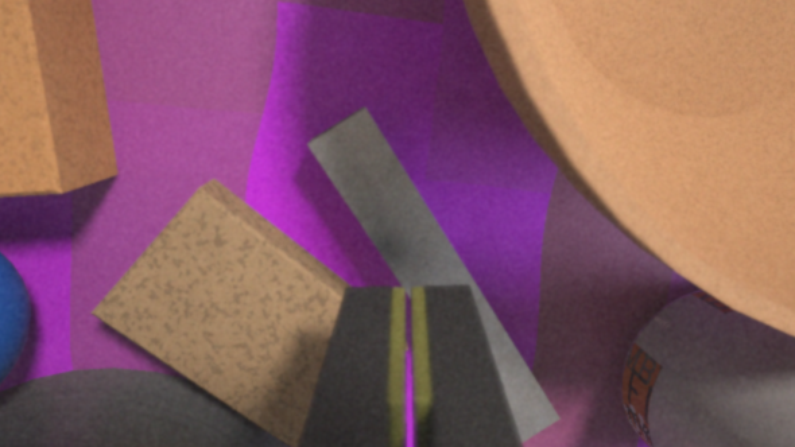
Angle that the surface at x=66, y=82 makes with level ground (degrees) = 90
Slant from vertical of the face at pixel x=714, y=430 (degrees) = 0
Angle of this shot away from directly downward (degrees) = 15
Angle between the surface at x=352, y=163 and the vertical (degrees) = 90
